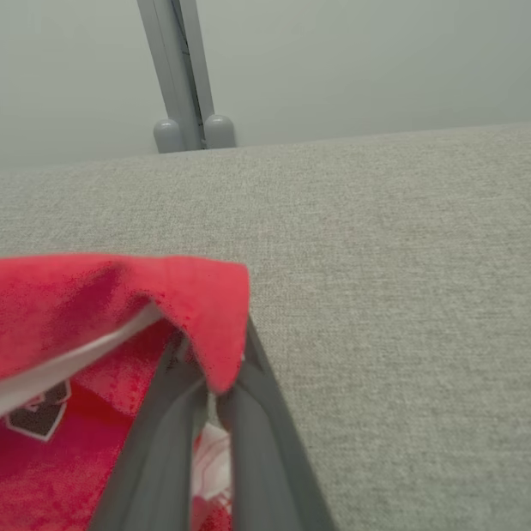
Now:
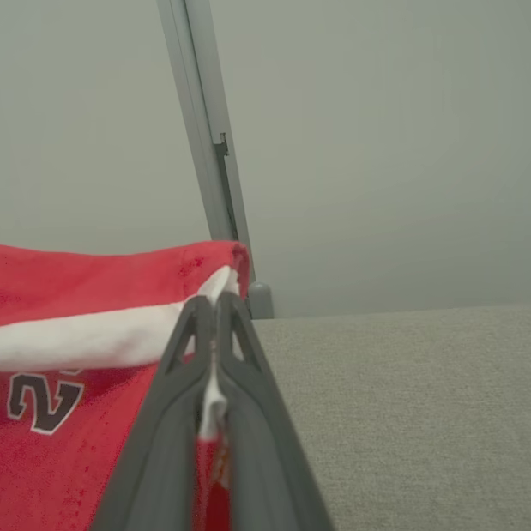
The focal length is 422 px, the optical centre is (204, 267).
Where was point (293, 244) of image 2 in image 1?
[265, 56]
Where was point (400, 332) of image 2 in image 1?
[443, 150]
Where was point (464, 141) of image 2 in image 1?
out of view
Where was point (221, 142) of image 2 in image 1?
out of view
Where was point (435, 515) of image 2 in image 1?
out of view
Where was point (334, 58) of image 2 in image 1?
out of view
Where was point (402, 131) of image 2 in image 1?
out of view
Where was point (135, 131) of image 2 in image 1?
out of view
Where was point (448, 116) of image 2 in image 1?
out of view
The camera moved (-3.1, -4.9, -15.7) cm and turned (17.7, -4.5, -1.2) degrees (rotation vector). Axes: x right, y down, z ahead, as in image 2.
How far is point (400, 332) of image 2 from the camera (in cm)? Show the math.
In image 1: (443, 150)
Lens distortion: small
Without the rotation = (443, 150) rotated by (-17.7, 4.5, 1.2) degrees = (481, 286)
Parallax in x = 481 - 400 = 81 px
Pixels from centre = 481 - 204 = 277 px
Depth = (focal length * move right - pixels from centre * move ahead) / parallax = (422 * (-3.1) - 277 * (-15.7)) / 81 = (-1308.2 - (-4348.9)) / 81 = 3040.7 / 81 = 37.5 cm
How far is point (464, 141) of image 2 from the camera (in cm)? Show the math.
In image 1: out of view, so can't triangulate
Depth by eye: about 57.5 cm
